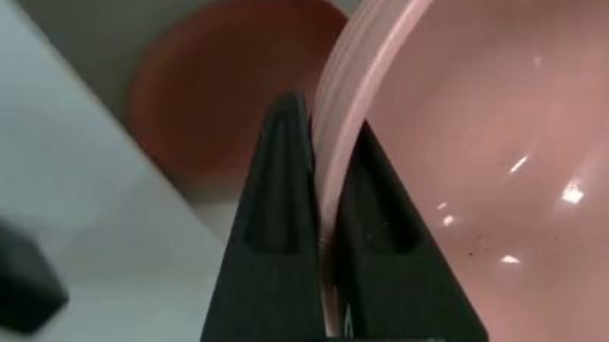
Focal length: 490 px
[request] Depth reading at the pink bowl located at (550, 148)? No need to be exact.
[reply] Roughly 16 cm.
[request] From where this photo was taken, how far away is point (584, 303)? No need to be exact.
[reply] About 16 cm from the camera.
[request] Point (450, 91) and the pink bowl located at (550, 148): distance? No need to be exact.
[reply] My estimate is 4 cm.
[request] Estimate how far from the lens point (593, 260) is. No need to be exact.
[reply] I'd estimate 16 cm.
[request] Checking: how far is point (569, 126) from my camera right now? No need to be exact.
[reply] Somewhere near 15 cm.
